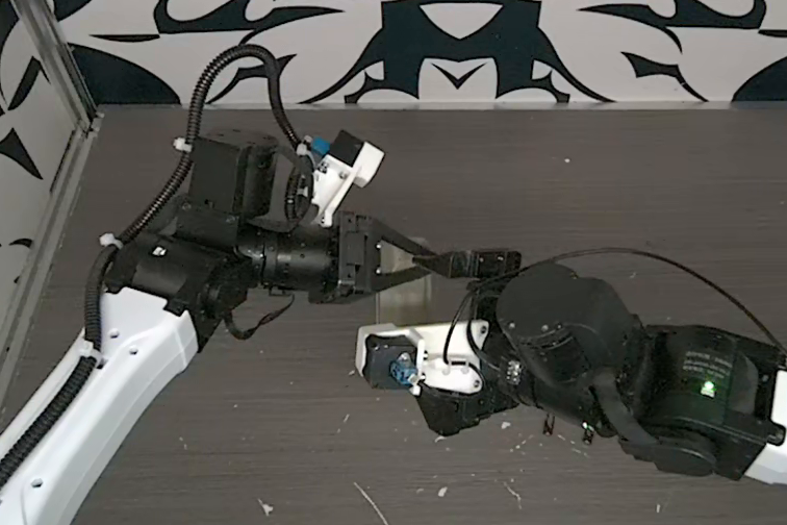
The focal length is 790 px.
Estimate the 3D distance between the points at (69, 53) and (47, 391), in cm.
84.3
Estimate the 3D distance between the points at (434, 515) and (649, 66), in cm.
73.7
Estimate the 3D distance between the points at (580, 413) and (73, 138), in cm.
103.9
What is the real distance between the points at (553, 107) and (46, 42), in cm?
77.5
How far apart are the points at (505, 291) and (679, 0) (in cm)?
79.9
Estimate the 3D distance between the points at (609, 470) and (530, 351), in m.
0.479
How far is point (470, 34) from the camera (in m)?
1.179
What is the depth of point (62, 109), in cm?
123.9
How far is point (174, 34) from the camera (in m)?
1.167
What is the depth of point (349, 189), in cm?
68.7
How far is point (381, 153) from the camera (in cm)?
70.4
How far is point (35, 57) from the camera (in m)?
1.154
